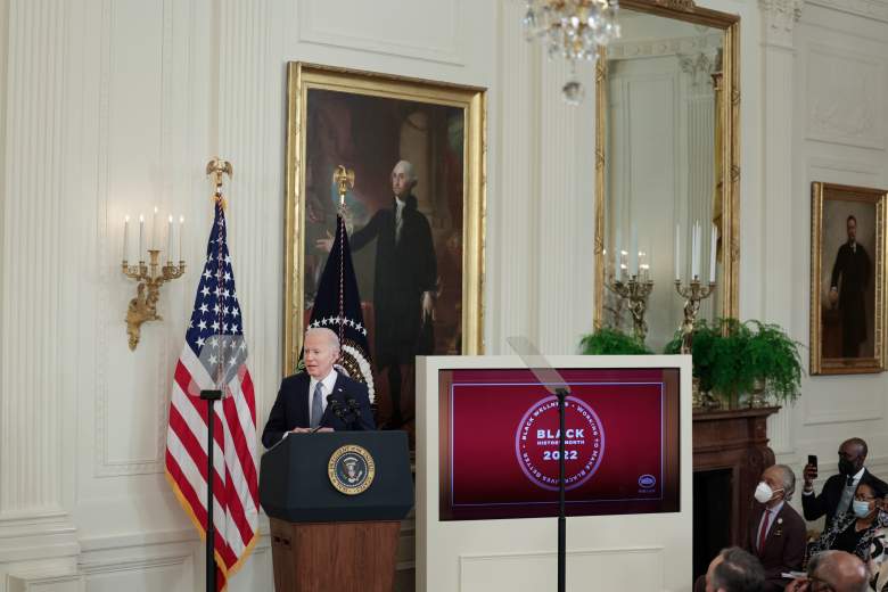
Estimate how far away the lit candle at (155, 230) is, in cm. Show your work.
Endpoints: (158, 207), (154, 249)
True span: about 24.9 cm
Span in the image = sqrt((158 - 154)^2 + (249 - 207)^2) = 42 px
Focal length: about 1120 px
Distance from the camera = focal length * true span / span in the image = 1120 * 24.9 / 42 = 664.0 cm
